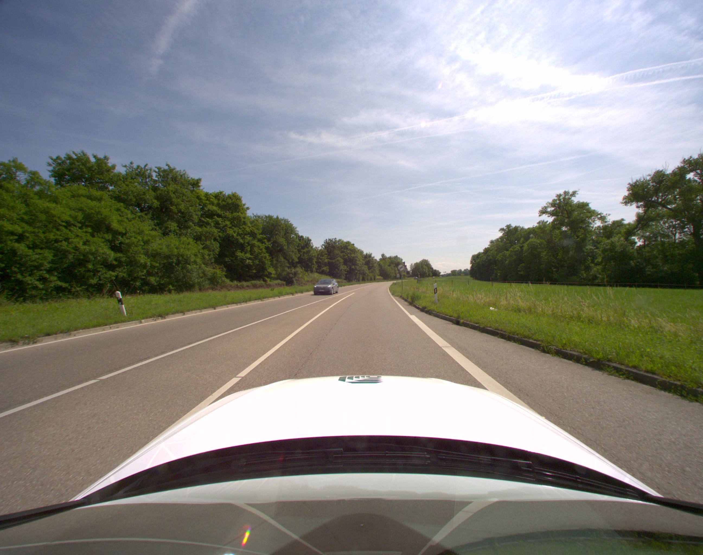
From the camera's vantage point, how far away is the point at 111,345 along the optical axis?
630 cm

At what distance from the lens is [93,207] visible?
15.1 m

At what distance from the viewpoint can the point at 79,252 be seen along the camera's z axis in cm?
1343

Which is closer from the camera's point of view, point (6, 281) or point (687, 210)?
point (6, 281)

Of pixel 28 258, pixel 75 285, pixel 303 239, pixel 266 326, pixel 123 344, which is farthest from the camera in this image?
pixel 303 239

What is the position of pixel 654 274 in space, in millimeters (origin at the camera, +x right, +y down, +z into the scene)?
(71244, -290, 62994)

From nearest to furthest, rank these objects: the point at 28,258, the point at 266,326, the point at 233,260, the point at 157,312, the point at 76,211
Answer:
the point at 266,326
the point at 157,312
the point at 28,258
the point at 76,211
the point at 233,260

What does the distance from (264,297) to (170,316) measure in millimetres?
8542

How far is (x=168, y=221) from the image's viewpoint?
2290 cm

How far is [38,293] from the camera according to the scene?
12.0m

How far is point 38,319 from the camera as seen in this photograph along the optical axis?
780cm

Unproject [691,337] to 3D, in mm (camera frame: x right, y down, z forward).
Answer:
(6118, 1117, 4801)

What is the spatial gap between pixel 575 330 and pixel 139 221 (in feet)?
84.2

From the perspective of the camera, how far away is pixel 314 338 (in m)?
6.84

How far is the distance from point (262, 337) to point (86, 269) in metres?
13.7

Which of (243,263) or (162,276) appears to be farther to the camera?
(243,263)

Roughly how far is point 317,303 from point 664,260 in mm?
92094

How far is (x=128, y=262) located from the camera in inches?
636

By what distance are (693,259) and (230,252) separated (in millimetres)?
92374

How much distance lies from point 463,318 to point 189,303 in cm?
1265

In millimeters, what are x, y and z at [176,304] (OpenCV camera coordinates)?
(-8754, 1387, 12836)

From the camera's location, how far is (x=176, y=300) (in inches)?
534
